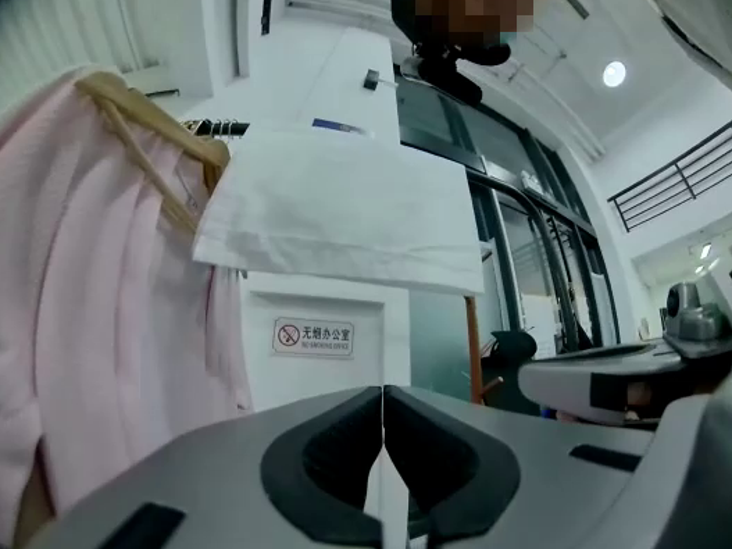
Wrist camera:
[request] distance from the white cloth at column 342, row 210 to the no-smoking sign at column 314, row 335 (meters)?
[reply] roughly 0.463 m
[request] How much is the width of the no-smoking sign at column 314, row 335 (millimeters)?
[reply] Something like 113 mm.
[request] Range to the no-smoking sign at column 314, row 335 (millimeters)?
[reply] 627 mm.
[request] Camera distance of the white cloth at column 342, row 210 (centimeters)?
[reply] Somewhere near 27.6 cm.
